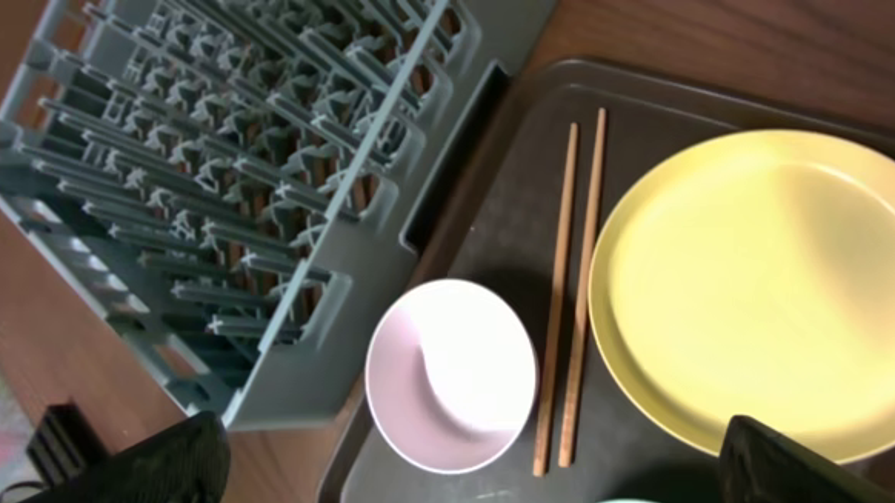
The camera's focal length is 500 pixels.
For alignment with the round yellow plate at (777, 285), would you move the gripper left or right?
right
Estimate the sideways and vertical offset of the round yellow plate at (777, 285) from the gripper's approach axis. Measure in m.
0.177 to the right / 0.053 down
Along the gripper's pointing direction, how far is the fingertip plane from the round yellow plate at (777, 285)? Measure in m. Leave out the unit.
0.187
